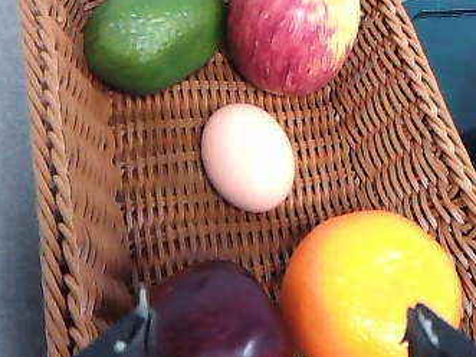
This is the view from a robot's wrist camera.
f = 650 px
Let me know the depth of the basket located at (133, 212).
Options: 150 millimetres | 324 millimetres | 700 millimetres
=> 324 millimetres
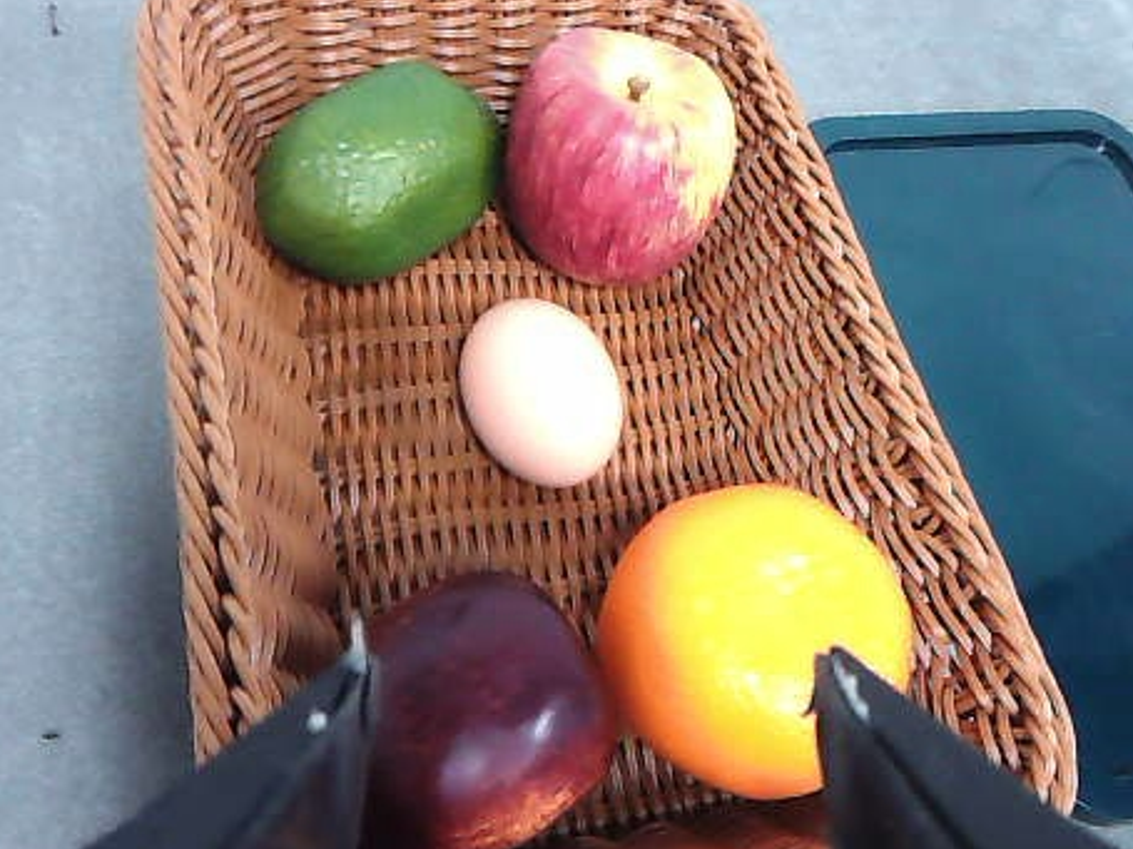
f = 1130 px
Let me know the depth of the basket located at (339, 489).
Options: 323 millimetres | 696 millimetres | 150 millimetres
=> 323 millimetres
